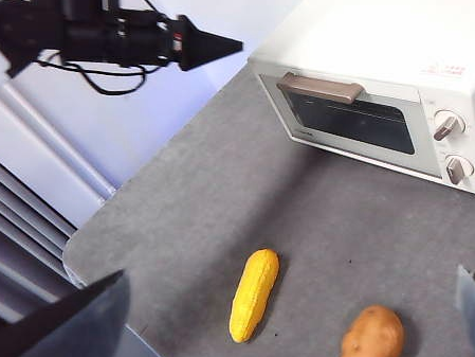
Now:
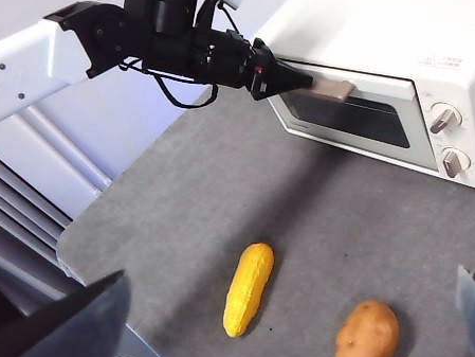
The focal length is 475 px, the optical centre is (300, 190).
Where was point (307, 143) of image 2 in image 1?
[311, 151]
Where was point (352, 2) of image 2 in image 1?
[356, 13]
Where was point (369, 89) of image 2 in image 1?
[376, 94]
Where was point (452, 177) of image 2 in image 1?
[455, 184]
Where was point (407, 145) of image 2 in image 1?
[412, 151]
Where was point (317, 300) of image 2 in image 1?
[323, 306]
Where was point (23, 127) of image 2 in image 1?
[27, 133]
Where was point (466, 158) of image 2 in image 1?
[469, 165]
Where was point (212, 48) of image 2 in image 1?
moved
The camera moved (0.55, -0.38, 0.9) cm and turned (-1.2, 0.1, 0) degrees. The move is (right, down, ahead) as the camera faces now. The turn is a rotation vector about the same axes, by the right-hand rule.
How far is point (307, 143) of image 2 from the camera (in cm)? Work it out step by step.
Match in image 1: (311, 151)
Lens distortion: small
With the camera's turn undone = (311, 151) rotated by (1.2, -0.1, 0) degrees = (310, 141)
Shift in x = 310 - 307 = 3 px, too small to triangulate
Estimated depth: about 81.9 cm
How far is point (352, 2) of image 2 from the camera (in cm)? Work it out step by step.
Match in image 1: (356, 13)
Lens distortion: small
With the camera's turn undone = (356, 13) rotated by (1.2, -0.1, 0) degrees = (356, 2)
Shift in x = 356 - 352 = 4 px, too small to triangulate
Estimated depth: about 65.2 cm
